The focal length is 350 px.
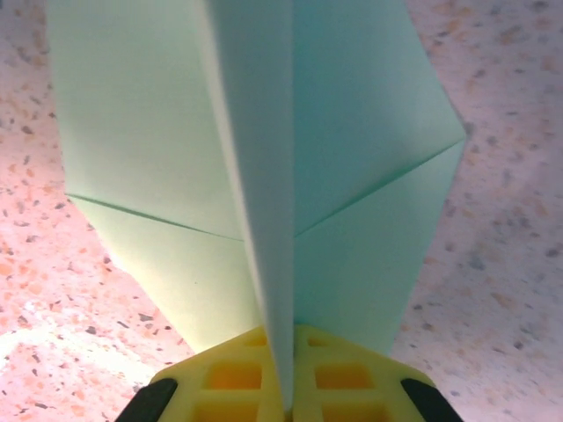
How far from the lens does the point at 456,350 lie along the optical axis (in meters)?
0.097

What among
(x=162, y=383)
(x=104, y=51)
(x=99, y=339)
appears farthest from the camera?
(x=99, y=339)

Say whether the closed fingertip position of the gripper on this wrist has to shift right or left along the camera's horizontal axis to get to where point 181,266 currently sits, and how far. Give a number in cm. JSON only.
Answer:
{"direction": "left", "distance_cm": 2.9}

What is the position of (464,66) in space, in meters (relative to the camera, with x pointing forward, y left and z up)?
(0.078, -0.041, 0.034)

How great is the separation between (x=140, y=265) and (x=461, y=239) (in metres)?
0.087

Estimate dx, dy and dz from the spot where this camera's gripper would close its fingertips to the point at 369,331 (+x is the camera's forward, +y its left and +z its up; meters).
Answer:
(0.002, -0.022, 0.002)

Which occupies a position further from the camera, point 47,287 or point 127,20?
point 47,287

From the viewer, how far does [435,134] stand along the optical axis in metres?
0.081

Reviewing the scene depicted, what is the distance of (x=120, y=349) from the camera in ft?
0.343

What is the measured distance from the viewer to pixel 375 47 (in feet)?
0.251

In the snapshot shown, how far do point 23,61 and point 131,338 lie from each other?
0.263ft

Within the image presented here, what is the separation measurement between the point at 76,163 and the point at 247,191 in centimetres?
4.6

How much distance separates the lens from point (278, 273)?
0.090 m

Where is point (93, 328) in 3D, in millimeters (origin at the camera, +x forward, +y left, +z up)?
(103, 57, -34)

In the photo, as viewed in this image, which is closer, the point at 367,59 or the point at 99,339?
the point at 367,59

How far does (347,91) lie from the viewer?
7.9 cm

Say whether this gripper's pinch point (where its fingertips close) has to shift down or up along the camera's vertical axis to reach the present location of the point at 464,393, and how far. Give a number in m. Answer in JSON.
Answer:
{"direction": "down", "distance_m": 0.018}

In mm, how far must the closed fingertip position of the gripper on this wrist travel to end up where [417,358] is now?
38

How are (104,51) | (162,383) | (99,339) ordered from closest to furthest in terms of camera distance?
(162,383)
(104,51)
(99,339)

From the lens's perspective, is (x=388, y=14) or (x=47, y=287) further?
(x=47, y=287)

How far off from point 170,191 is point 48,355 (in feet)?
0.227

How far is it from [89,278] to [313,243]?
2.58 inches

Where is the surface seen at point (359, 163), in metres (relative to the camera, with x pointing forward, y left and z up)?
(0.083, -0.018, 0.012)

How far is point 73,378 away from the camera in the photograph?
4.27 inches

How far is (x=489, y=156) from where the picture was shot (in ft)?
0.270

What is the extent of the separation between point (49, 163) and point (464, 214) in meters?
0.109

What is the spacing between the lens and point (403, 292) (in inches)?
3.64
